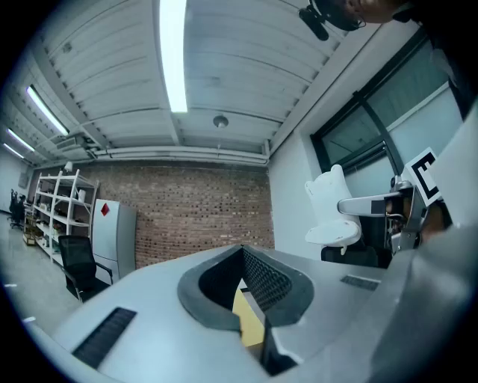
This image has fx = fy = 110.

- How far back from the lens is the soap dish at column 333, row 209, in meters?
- 0.17 meters.
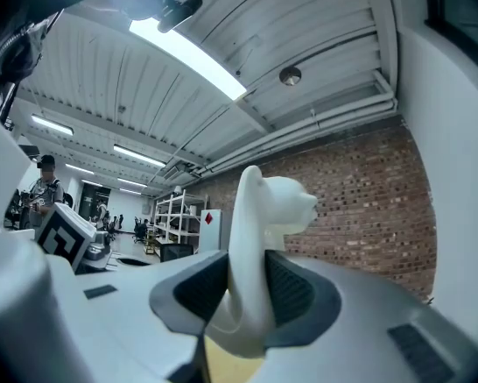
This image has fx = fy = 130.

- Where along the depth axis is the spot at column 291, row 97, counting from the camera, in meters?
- 1.37 meters.
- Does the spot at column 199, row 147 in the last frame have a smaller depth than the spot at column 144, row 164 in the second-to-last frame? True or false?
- False.
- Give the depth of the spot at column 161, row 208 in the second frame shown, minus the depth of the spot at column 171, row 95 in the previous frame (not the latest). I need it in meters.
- 3.78 meters.
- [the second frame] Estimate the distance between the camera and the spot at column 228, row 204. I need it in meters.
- 2.62 meters.
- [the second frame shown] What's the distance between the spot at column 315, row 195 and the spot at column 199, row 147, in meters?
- 2.35 meters.
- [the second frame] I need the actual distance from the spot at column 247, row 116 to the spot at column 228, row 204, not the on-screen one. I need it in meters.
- 1.65 meters.
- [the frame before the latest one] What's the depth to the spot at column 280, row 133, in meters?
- 1.76 meters.
